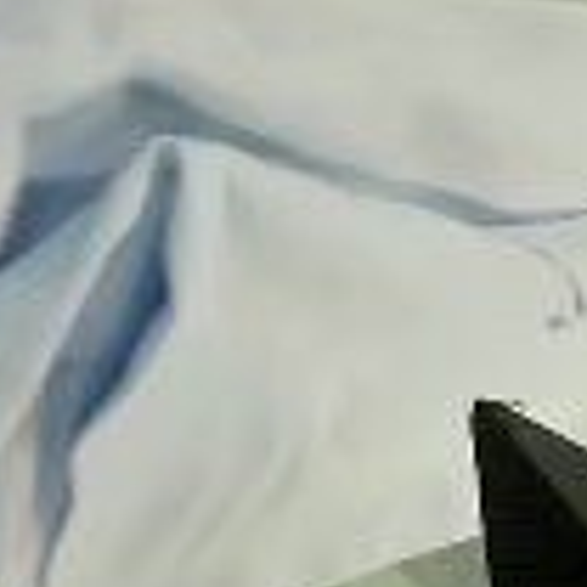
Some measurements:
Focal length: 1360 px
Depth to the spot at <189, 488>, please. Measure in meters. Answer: Somewhere near 0.339 meters.
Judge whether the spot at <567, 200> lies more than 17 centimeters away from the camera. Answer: yes
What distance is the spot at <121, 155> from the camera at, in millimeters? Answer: It's roughly 264 millimeters from the lens.
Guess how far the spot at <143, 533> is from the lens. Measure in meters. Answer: It's roughly 0.334 meters from the lens.
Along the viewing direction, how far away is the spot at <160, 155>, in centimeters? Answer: It's roughly 27.2 centimeters from the lens.
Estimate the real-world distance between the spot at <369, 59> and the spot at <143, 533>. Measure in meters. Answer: About 0.127 meters.
